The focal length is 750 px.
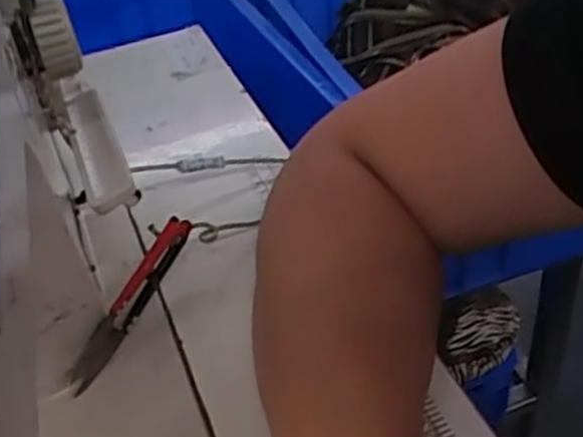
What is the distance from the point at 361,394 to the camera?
28.0 centimetres

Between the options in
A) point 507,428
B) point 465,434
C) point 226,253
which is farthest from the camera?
point 507,428

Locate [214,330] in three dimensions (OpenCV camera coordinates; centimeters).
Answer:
(-4.0, 5.7, 38.2)

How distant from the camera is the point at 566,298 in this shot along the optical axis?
912 mm

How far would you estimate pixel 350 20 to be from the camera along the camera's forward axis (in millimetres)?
863

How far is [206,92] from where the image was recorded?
63.7 centimetres

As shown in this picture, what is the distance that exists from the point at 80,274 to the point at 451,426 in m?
0.181

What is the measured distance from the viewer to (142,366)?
36.9cm

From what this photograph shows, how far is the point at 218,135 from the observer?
718mm

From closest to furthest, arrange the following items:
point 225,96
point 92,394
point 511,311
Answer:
point 92,394 → point 225,96 → point 511,311

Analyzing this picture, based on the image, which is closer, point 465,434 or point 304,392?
point 304,392

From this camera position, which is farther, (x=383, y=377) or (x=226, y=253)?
(x=226, y=253)

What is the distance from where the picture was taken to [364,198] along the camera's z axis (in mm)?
332

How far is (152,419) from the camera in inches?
13.62

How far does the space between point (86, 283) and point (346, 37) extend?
1.922 feet

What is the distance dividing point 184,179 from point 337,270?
0.632 ft

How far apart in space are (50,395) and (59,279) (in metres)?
0.067

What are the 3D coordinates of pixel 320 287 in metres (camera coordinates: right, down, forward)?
(0.012, 0.028, 0.307)

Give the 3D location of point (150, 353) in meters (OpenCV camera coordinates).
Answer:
(-0.071, 0.068, 0.375)

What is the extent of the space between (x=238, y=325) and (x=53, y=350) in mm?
92

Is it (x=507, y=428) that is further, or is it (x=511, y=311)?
(x=507, y=428)

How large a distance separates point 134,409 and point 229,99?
38.6 cm

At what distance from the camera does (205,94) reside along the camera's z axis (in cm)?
64.0
